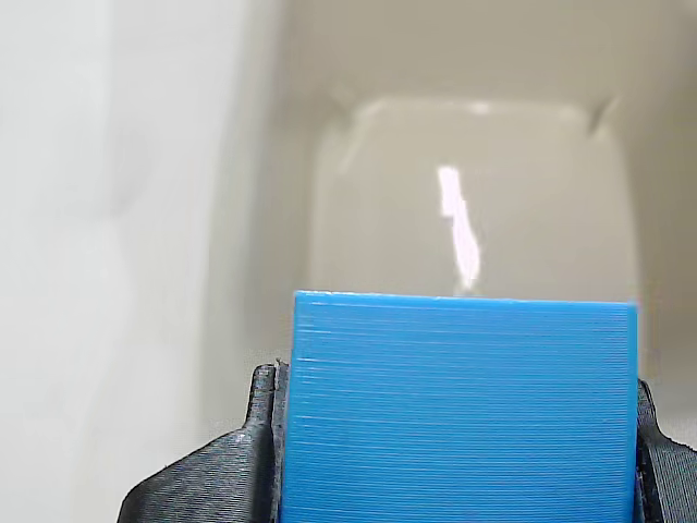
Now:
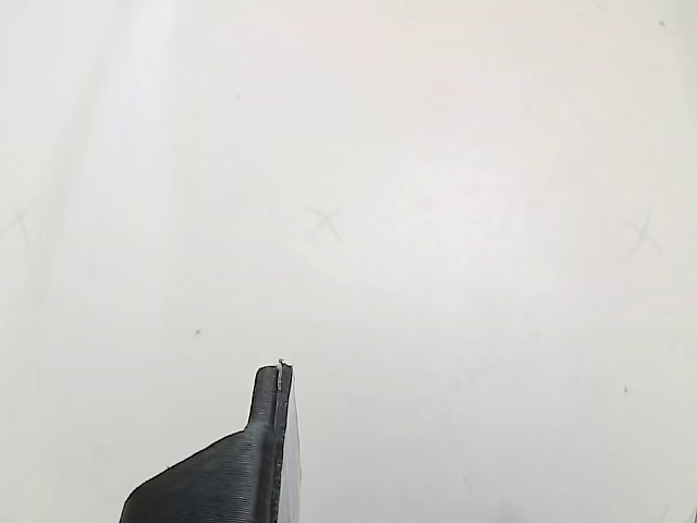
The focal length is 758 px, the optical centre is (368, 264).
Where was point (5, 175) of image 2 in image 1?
out of view
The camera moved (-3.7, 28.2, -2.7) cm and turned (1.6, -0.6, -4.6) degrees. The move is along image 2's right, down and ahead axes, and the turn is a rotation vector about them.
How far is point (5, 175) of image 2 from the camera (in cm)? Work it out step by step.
In image 1: out of view, so can't triangulate
Estimated depth ~ 22.8 cm
